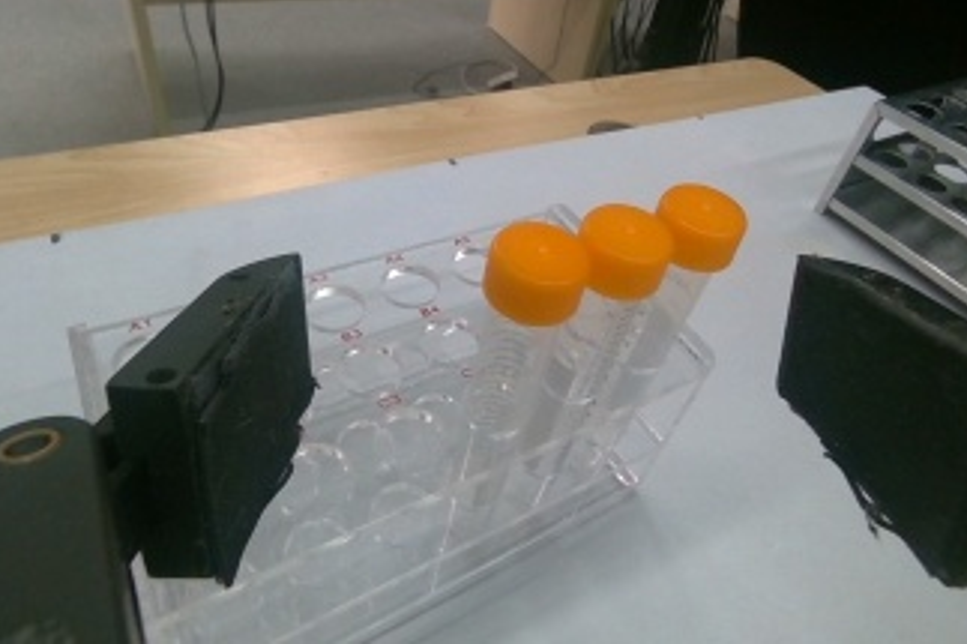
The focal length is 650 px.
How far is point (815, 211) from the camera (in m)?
0.389
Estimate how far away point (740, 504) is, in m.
0.235
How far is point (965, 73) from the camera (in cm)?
102.7
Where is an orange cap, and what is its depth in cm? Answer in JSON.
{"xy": [705, 217], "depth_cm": 14.9}
